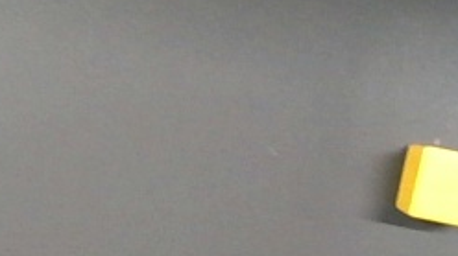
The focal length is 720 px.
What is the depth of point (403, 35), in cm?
52.5
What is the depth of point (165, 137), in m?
0.555
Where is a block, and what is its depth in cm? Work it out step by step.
Pixel: (447, 186)
Endpoints: (438, 223), (453, 149)
Size in pixels = √((453 − 438)² + (223 − 149)²) = 76 px
True size ≈ 5.1 cm
Distance = focal length × true size ÷ size in pixels = 720 × 5.1 ÷ 76 = 48.3 cm
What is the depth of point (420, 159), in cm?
48.9
